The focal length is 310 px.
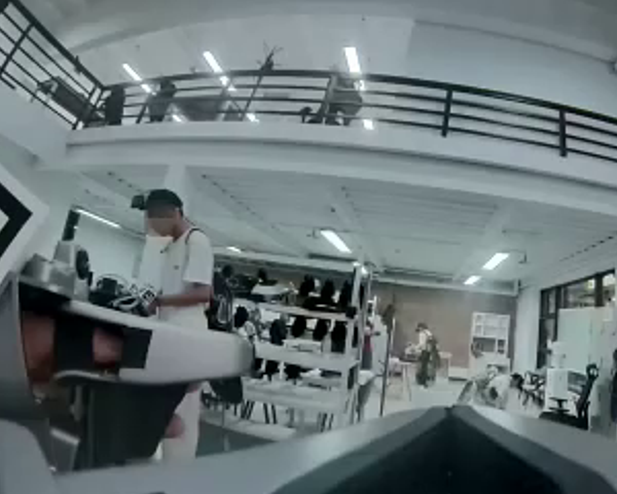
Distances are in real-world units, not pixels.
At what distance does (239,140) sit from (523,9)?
3909 millimetres

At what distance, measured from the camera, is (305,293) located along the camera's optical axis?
3.40m

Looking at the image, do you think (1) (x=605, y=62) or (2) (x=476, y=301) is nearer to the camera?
(1) (x=605, y=62)

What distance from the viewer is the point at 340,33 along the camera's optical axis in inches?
174.04

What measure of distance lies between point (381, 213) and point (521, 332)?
414.7 centimetres

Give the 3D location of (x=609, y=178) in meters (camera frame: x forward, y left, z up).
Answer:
(1.939, -2.733, 0.712)

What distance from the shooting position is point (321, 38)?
4.61 m

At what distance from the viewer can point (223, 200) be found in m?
5.02

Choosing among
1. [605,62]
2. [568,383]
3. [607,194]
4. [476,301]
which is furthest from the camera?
[476,301]

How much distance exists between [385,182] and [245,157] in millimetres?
1456

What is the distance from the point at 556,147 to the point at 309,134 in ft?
8.39

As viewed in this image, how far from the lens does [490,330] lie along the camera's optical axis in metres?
5.52

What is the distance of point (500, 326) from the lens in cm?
545.7

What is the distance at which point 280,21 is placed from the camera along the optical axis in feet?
14.90

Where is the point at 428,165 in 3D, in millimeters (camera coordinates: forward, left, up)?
(2637, -1044, 757)

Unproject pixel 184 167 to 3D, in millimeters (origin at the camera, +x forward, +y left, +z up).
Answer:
(3528, 1365, 824)

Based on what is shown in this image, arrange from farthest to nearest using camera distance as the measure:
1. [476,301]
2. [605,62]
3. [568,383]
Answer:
[476,301], [568,383], [605,62]

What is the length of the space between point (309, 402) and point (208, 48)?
597.2cm

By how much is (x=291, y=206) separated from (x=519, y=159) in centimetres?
335.8

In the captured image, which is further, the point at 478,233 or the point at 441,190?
the point at 478,233

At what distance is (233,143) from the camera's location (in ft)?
11.10

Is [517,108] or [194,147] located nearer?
[517,108]

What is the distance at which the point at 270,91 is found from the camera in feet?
12.68
